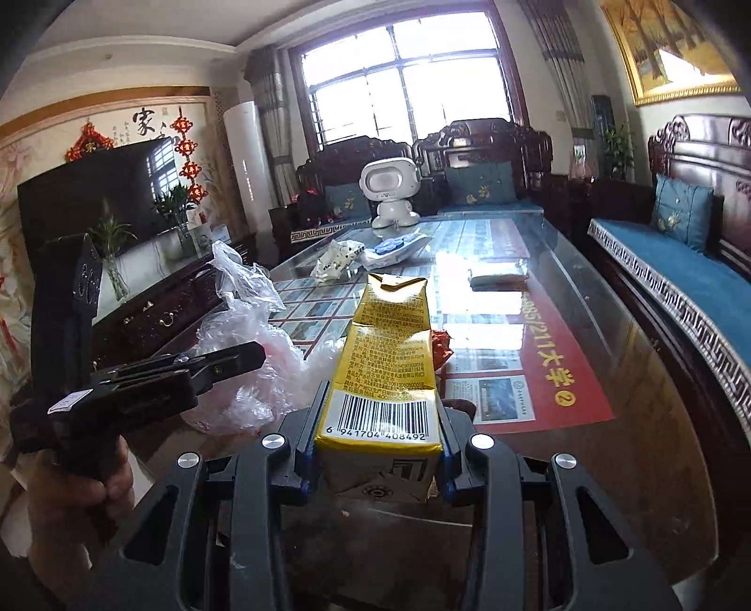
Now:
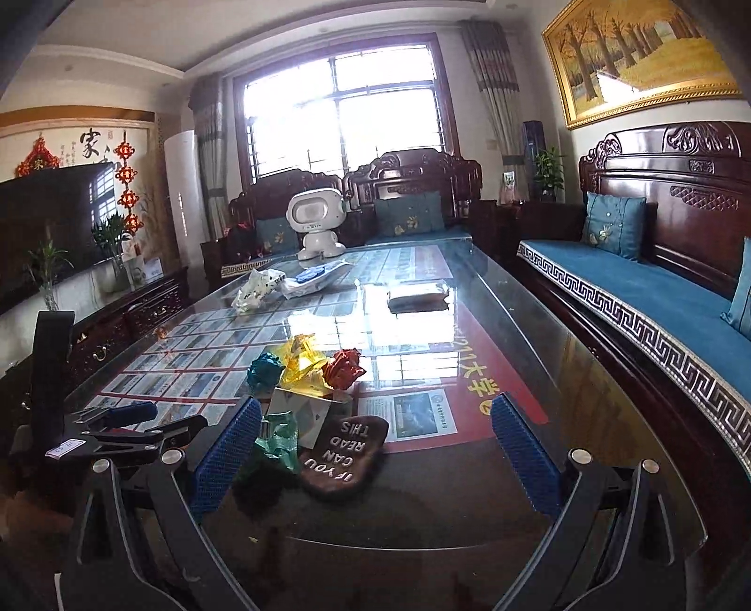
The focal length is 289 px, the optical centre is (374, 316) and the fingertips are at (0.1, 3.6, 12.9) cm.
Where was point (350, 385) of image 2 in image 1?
[440, 366]
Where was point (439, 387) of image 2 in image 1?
[520, 373]
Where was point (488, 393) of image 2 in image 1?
[563, 384]
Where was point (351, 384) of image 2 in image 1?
[441, 365]
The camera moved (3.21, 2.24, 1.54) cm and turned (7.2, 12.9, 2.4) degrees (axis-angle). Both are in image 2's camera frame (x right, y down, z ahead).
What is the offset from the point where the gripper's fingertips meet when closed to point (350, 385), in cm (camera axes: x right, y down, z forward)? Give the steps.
Match in image 1: (440, 366)
Lens distortion: too large to triangulate
Estimated depth ≈ 30.9 cm
Right of the camera = (x - centre x) × depth / focal length = (350 - 374) × 30.9 / 289 = -2.6 cm
Down from the camera = (y - centre y) × depth / focal length = (385 - 316) × 30.9 / 289 = 7.4 cm
Offset = (right, down, depth) - fingertips = (-2.6, 7.4, 30.9) - (0.1, 3.6, 12.9) = (-2.7, 3.8, 18.0) cm
Between the fingers? no
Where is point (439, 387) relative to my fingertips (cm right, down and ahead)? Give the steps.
Match in image 1: (520, 373)
Lens distortion: too large to triangulate
Estimated depth ≈ 31.4 cm
Right of the camera ≈ 7.3 cm
Down from the camera ≈ 8.0 cm
Offset = (right, down, depth) - fingertips = (7.3, 8.0, 31.4) - (0.1, 3.6, 12.9) = (7.2, 4.4, 18.5) cm
Between the fingers? no
